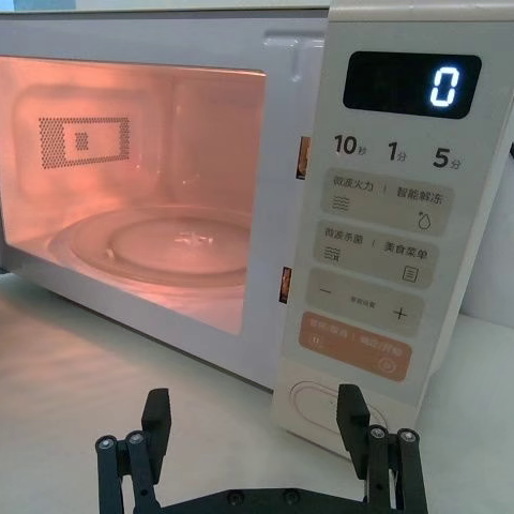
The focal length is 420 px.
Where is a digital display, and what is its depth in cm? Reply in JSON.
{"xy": [411, 84], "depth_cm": 18.0}
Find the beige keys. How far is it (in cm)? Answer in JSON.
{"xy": [388, 195], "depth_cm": 19.8}
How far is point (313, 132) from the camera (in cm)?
20.8
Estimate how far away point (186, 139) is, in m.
0.631
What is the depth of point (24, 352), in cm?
34.8
